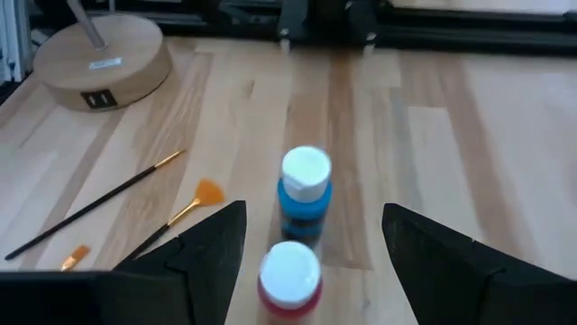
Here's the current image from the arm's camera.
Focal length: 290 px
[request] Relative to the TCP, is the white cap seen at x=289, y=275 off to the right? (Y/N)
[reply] N.
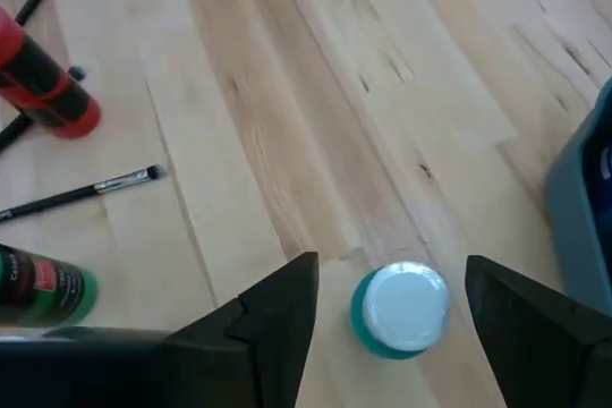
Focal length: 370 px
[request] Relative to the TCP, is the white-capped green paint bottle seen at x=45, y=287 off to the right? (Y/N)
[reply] N.
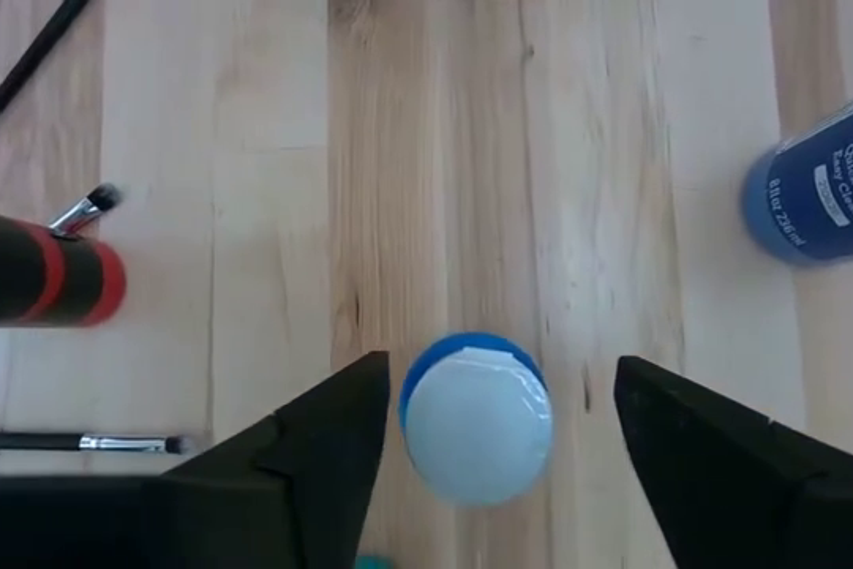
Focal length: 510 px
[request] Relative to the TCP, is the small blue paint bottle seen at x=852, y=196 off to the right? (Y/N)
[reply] Y.
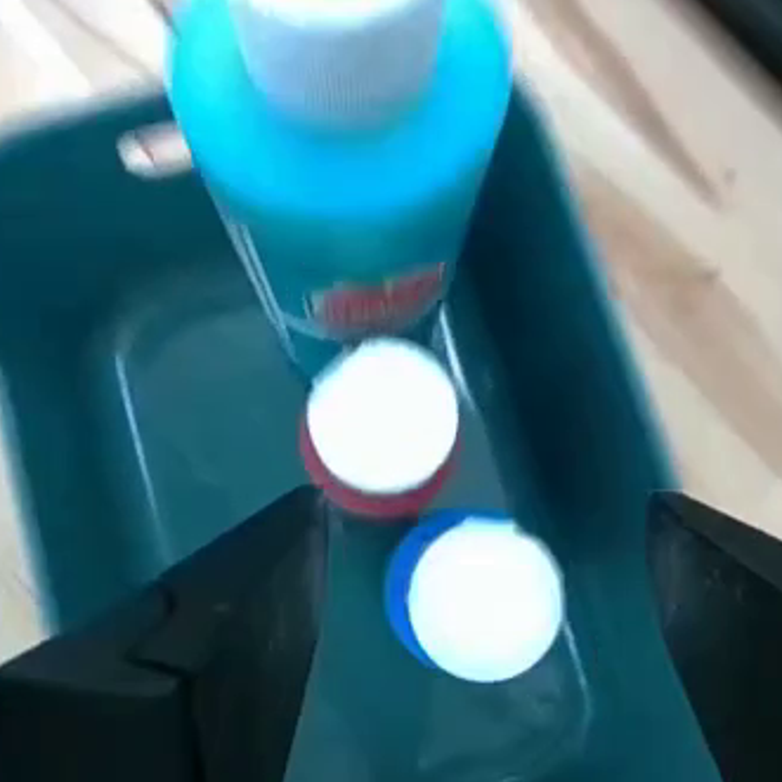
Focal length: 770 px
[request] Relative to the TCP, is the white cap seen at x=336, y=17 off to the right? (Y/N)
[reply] N.
